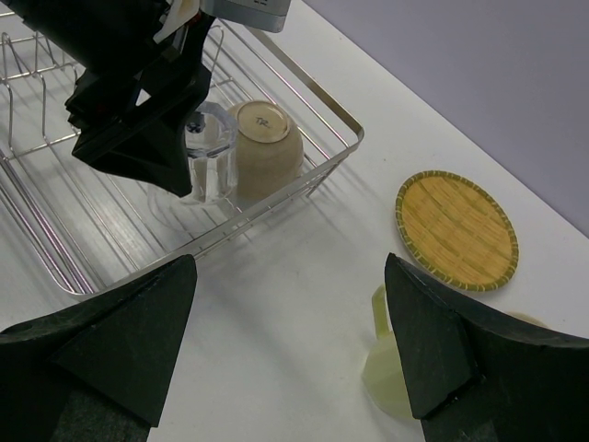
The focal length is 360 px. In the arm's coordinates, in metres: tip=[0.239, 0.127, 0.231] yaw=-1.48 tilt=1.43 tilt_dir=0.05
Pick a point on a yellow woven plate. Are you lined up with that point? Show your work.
Yellow woven plate: pixel (455, 229)
Going straight down, the gripper lands at: (240, 362)
Error right in the image: about 0.270 m
Error up in the image: about 0.179 m
Image right, in the arm's axes = (cos(yaw), sin(yaw)) = (cos(-1.48), sin(-1.48)) = (0.091, -0.996)
Image up, in the arm's axes = (-sin(yaw), cos(yaw)) = (0.996, 0.091)
Move = error right * image right + error up * image up = 0.270 * (0.091, -0.996) + 0.179 * (0.996, 0.091) = (0.203, -0.253) m
New position = tip + move = (0.239, 0.127) + (0.203, -0.253) = (0.442, -0.126) m
Distance to move = sqrt(0.203^2 + (-0.253)^2) = 0.324 m
Lined up (within 0.02 m)? 0.324 >= 0.02, so no
